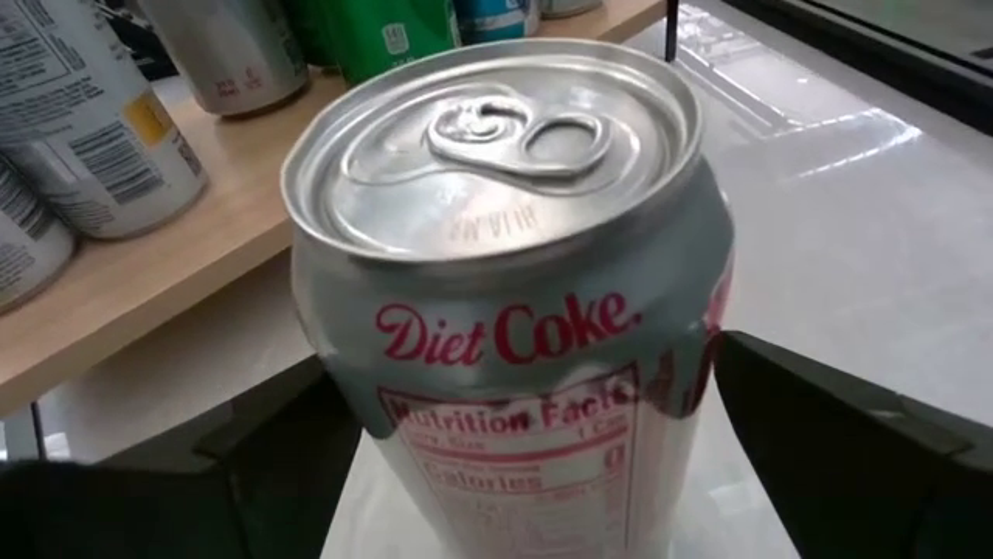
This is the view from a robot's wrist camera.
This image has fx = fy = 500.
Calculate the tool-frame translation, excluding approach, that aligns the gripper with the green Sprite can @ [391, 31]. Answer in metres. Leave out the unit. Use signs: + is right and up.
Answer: (-0.058, 0.082)
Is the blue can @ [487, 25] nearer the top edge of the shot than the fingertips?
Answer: Yep
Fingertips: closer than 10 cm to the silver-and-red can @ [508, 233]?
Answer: Yep
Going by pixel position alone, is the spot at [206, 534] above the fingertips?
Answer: Nope
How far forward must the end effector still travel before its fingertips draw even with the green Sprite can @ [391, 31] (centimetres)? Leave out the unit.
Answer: 15.9
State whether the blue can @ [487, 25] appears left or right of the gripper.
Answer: left
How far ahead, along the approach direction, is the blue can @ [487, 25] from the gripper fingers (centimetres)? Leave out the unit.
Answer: 21.7
